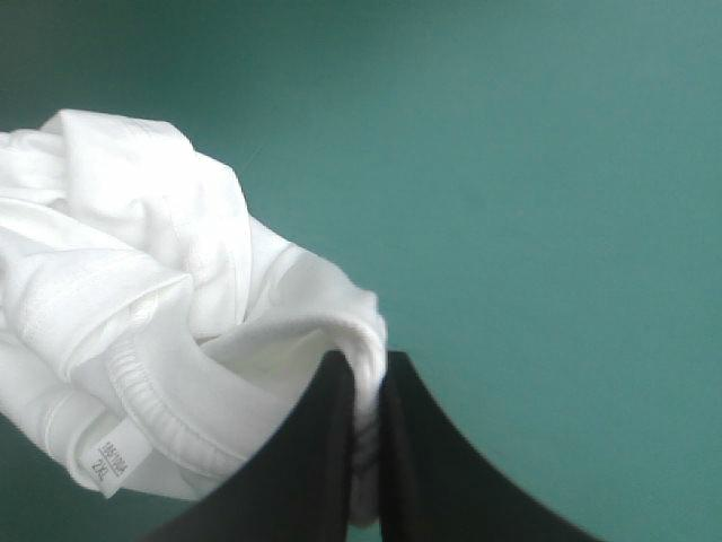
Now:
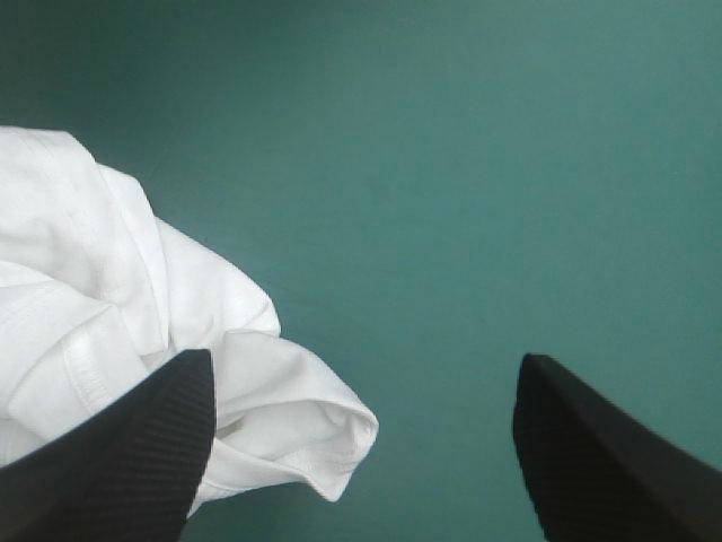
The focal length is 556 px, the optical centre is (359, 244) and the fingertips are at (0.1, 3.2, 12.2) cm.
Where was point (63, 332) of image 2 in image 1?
[135, 296]
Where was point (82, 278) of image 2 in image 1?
[169, 257]
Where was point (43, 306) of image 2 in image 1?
[119, 269]
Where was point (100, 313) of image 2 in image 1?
[175, 282]
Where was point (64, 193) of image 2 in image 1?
[161, 177]
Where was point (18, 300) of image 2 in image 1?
[96, 262]
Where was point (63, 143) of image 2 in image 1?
[164, 131]
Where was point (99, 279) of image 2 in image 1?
[186, 259]
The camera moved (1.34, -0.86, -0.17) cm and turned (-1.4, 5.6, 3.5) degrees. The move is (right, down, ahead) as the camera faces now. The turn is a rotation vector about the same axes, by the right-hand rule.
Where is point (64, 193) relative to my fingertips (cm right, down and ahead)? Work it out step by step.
Same point in image 1: (161, 177)
Lens distortion: small
Corrected for the turn = (161, 177) rotated by (1.4, -5.6, -3.5) degrees = (92, 175)
Shift in x = 92 - 64 = 28 px
Pixels from centre = 92 - 359 = -267 px
Depth = (focal length × move right - pixels from centre × move ahead) / shift = (556 × 1.34 - (-267) × (-0.17)) / 28 = (745.04 - 45.39) / 28 = 699.65 / 28 = 25.0 cm
Right of the camera ≈ -13.1 cm
Down from the camera ≈ -2.3 cm
From the fingertips = (right, down, depth) - fingertips = (-13.1, -2.3, 25.0) - (0.1, 3.2, 12.2) = (-13.2, -5.5, 12.8) cm
Is that point where the fingertips would close? no
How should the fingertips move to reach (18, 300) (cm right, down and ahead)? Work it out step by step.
Same point in image 1: (96, 262)
Lens distortion: too large to triangulate
Estimated depth ≈ 22.9 cm
Right of the camera = (x - centre x) × depth / focal length = (18 - 359) × 22.9 / 556 = -14.0 cm
Down from the camera = (y - centre y) × depth / focal length = (300 - 244) × 22.9 / 556 = 2.3 cm
From the fingertips = (right, down, depth) - fingertips = (-14.0, 2.3, 22.9) - (0.1, 3.2, 12.2) = (-14.1, -0.9, 10.7) cm
Is that point where the fingertips would close? no
